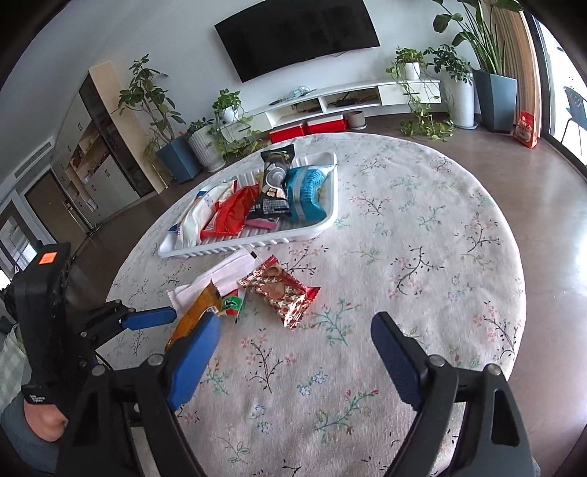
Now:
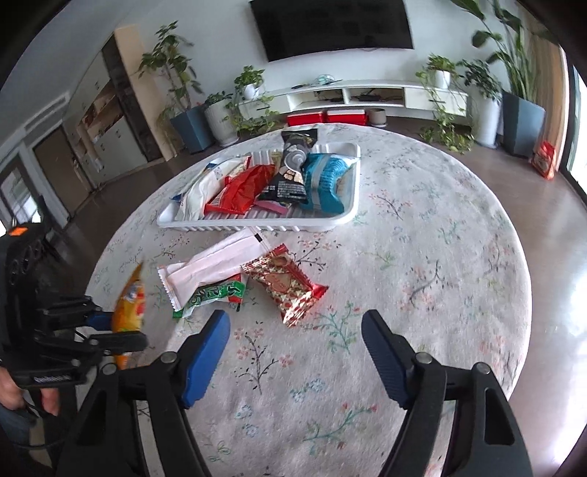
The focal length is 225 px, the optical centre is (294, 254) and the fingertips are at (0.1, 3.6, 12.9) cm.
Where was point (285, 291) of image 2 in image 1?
[282, 298]
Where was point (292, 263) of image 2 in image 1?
[284, 272]
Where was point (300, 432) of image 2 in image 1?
[310, 423]
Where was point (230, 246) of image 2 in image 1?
[227, 265]
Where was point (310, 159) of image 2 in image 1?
[290, 174]
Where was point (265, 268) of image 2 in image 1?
[260, 280]
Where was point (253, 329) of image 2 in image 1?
[258, 336]
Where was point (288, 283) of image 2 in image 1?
[283, 290]
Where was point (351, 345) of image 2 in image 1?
[347, 337]
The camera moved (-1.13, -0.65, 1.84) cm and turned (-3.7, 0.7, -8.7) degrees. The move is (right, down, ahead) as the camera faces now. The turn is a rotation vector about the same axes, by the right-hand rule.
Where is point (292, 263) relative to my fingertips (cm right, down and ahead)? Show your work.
Match in image 1: (284, 272)
Lens distortion: small
Corrected for the turn = (284, 272) rotated by (3.7, -0.7, 8.7) degrees = (280, 256)
Disparity in x = 280 - 292 = -12 px
Pixels from centre = 280 - 294 = -14 px
Depth = (focal length × move right - pixels from centre × move ahead) / disparity = (225 × (-1.13) - (-14) × 1.84) / (-12) = (-254.25 - (-25.76)) / (-12) = -228.49 / (-12) = 19.0 cm
Right of the camera = (x - centre x) × depth / focal length = (292 - 294) × 19.0 / 225 = -0.2 cm
Down from the camera = (y - centre y) × depth / focal length = (263 - 254) × 19.0 / 225 = 0.8 cm
From the fingertips = (right, down, depth) - fingertips = (-0.2, 0.8, 19.0) - (0.1, 3.6, 12.9) = (-0.3, -2.8, 6.1) cm
Between the fingers? no
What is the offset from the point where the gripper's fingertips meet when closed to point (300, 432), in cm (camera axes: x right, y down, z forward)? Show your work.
Match in image 1: (310, 423)
Lens distortion: too large to triangulate
Depth by eye ≈ 11.3 cm
Right of the camera ≈ 0.4 cm
Down from the camera ≈ 11.6 cm
From the fingertips = (right, down, depth) - fingertips = (0.4, 11.6, 11.3) - (0.1, 3.6, 12.9) = (0.3, 8.0, -1.6) cm
Between the fingers? no
